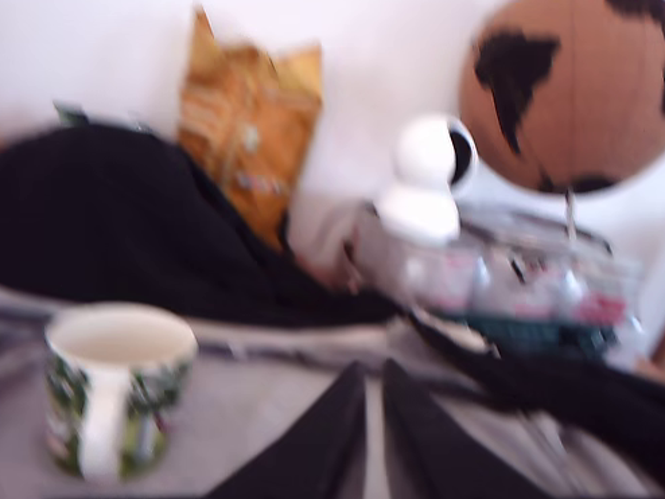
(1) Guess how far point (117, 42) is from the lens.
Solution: About 63.4 cm.
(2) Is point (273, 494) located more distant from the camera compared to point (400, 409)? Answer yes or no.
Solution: No.
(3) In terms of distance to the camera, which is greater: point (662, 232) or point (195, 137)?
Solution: That would be point (662, 232).
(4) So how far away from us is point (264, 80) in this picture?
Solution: Looks like 60.9 cm.
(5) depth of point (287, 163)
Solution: Estimated at 65.8 cm.
